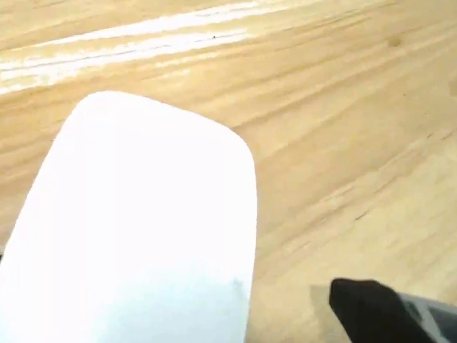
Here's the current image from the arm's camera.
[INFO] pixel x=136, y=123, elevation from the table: 20mm
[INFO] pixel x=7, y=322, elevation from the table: 20mm
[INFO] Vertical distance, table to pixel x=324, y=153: 0mm
